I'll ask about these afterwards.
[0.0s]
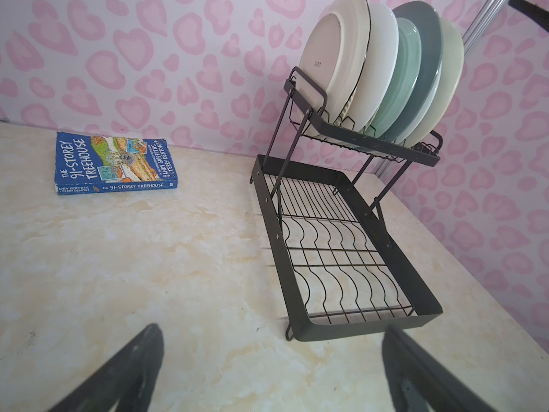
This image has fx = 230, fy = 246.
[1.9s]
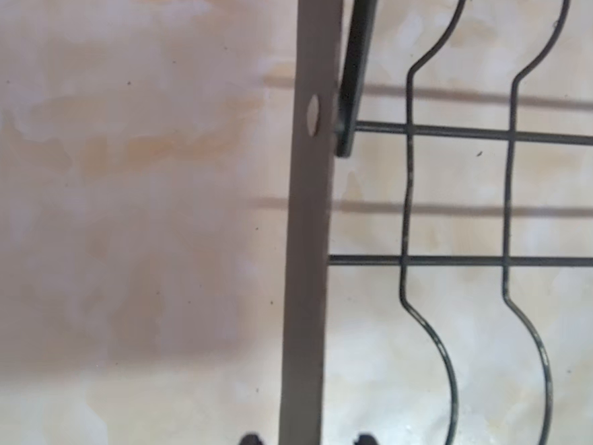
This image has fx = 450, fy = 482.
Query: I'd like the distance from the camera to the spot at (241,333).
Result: around 15.3 cm
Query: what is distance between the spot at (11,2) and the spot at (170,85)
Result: around 5.3 cm
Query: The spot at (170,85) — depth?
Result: around 14.8 cm
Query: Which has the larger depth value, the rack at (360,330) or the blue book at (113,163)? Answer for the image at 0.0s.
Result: the blue book
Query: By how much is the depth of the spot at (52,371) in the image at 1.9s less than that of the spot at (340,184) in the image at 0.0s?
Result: 55.7 cm
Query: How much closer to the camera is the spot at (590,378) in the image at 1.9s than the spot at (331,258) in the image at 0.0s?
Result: 34.2 cm
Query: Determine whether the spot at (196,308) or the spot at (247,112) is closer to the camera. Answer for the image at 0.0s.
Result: the spot at (196,308)
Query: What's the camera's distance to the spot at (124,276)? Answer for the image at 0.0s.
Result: around 33.0 cm
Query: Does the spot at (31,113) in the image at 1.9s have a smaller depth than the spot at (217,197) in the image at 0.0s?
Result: yes
